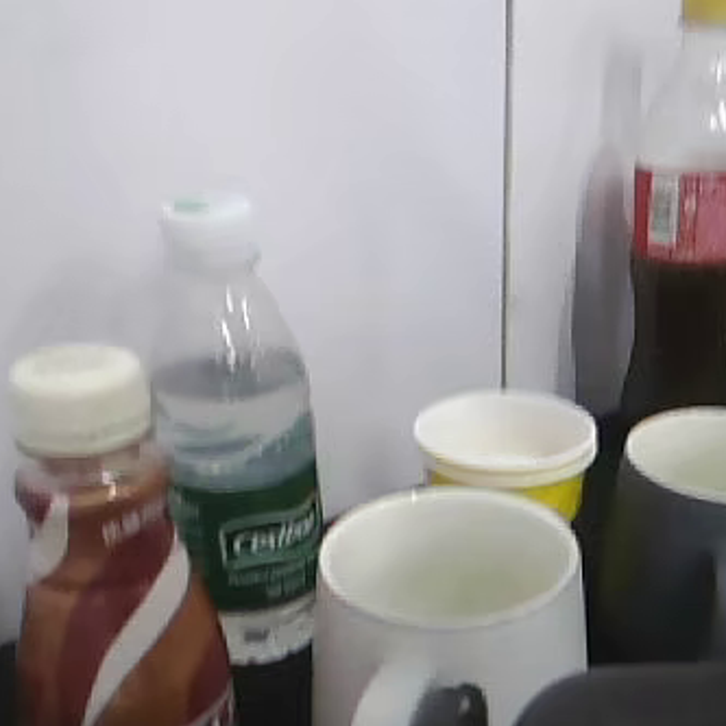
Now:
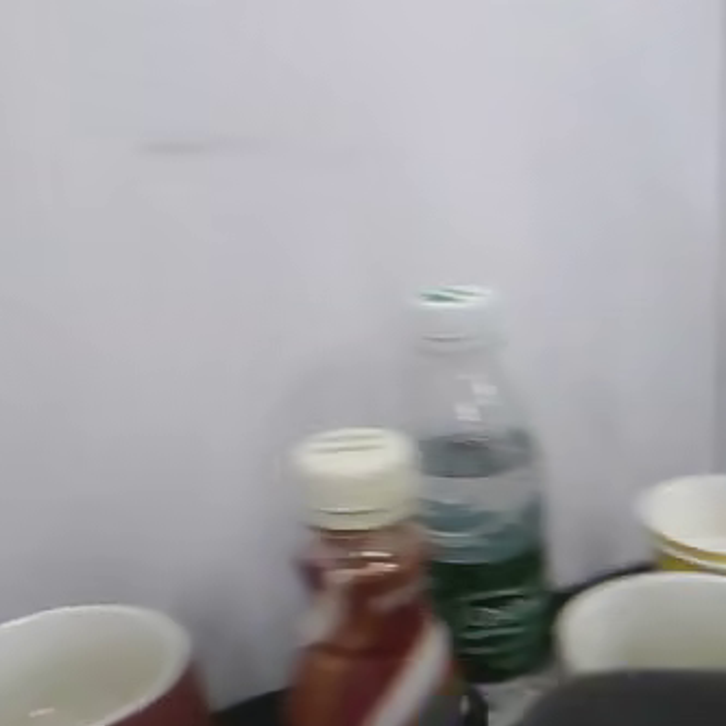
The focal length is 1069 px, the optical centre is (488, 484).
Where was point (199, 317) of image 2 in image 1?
out of view
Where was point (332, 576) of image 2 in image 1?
[55, 505]
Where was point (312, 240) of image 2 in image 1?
[39, 137]
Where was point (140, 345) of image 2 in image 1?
out of view
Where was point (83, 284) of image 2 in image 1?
out of view
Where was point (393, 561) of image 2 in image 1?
[127, 487]
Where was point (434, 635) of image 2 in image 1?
[177, 563]
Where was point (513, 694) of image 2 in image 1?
[280, 622]
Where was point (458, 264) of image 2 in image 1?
[212, 170]
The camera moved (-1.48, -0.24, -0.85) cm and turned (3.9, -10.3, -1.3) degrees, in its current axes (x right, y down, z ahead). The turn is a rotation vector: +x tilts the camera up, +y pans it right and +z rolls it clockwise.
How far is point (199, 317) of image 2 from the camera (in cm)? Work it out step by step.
Same point in image 1: out of view, so can't triangulate
Depth ≈ 37.8 cm
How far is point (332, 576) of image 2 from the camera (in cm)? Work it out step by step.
Same point in image 1: (55, 505)
Lens distortion: small
Corrected for the turn = (55, 505) rotated by (-3.9, 10.3, 1.3) degrees = (264, 568)
Parallax in x = 264 - 332 = -68 px
Pixels from centre = 264 - 488 = -224 px
Depth = (focal length * move right - pixels from centre * move ahead) / parallax = (1069 * (-1.48) - (-224) * (-0.85)) / (-68) = (-1582.12 - 190.4) / (-68) = -1772.52 / (-68) = 26.1 cm
